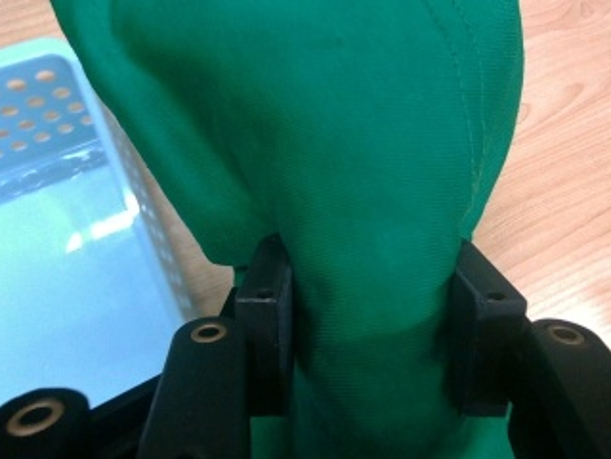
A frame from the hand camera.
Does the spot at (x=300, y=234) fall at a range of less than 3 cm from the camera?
no
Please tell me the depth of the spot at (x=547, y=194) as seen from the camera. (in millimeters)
296 mm
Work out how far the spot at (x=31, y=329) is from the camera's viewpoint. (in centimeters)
26 cm
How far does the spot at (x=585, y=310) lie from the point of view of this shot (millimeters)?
281 mm
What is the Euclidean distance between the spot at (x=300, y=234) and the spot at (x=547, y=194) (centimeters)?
28 cm
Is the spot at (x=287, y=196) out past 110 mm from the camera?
no
